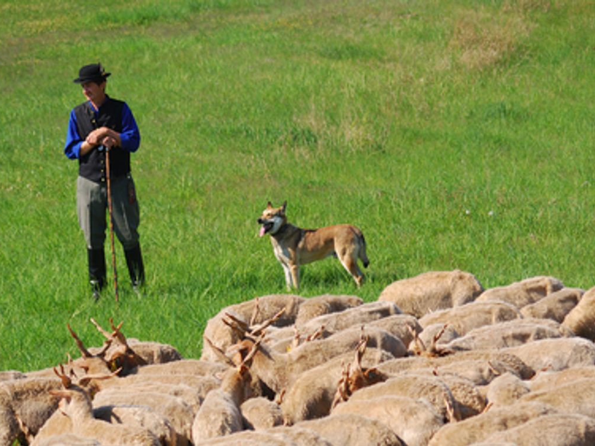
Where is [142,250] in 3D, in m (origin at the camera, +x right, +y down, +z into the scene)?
(-1.97, 0.35, 27.36)

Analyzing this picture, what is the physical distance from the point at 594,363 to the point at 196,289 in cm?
986

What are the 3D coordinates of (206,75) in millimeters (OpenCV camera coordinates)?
(-2124, -3447, 50153)

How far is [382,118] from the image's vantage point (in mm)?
41221

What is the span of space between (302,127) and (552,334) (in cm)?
2441

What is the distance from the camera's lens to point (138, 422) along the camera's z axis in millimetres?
11452

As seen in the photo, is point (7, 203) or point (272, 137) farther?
point (272, 137)

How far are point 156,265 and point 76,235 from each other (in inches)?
139

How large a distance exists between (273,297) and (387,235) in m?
10.0

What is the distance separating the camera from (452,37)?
168 feet

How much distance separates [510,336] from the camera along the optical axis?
15.0 metres

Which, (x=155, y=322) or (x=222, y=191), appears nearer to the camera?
(x=155, y=322)

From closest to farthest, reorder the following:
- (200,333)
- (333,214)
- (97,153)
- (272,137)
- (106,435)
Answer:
(106,435) < (200,333) < (97,153) < (333,214) < (272,137)

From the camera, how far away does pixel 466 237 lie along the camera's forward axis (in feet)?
89.0

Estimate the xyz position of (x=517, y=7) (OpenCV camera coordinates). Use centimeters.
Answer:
(585, -575, 5745)

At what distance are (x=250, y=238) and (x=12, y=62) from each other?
105 feet

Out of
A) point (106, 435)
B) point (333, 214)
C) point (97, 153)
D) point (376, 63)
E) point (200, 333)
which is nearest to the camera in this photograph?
point (106, 435)

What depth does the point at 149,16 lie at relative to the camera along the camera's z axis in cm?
6931

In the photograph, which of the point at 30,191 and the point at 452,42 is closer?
the point at 30,191

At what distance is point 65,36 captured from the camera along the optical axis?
218 ft

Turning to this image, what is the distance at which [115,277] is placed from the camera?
2259cm

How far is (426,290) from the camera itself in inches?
740

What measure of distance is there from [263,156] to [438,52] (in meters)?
13.1
